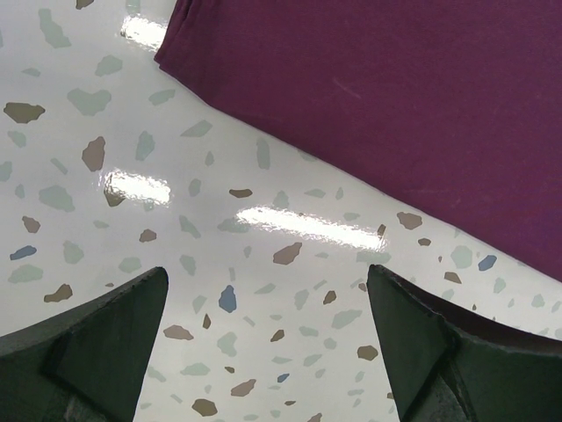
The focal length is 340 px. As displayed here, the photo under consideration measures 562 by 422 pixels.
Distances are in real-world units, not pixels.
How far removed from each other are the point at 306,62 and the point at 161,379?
242 millimetres

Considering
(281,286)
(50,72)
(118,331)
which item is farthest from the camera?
(281,286)

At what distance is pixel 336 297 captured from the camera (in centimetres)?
25.4

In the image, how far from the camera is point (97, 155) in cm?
19.7

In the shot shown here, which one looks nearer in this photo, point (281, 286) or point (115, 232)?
point (115, 232)

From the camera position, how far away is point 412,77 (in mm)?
206

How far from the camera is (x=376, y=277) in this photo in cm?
13.5

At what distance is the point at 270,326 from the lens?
253mm

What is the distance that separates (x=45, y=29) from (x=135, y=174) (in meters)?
0.084

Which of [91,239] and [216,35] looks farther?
[91,239]

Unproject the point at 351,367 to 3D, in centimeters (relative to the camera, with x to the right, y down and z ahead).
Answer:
(5.3, 12.5, 27.8)

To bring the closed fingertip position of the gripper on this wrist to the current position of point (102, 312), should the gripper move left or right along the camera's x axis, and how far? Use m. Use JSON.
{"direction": "left", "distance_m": 0.043}

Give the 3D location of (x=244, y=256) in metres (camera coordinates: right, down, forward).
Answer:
(-0.028, 0.029, 0.231)

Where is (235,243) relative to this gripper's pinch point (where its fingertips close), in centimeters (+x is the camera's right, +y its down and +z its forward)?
(-2.6, -0.5, 7.9)

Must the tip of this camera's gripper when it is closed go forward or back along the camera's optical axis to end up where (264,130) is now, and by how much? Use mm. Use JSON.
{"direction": "forward", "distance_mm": 57}

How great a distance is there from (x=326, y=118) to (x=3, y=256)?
215 mm

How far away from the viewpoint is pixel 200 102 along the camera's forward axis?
0.643ft

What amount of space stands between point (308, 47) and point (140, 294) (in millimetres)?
156

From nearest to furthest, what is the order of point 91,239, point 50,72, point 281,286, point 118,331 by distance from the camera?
point 118,331
point 50,72
point 91,239
point 281,286

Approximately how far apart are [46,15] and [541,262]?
0.365 meters

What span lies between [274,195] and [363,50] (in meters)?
0.101

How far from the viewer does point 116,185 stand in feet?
0.669

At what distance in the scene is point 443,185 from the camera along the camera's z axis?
0.234 meters

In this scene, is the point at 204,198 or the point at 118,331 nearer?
the point at 118,331

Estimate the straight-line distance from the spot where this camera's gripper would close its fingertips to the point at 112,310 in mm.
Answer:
65

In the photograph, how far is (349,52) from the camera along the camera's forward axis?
0.645ft

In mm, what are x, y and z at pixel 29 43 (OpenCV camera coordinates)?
(-132, -87, 174)
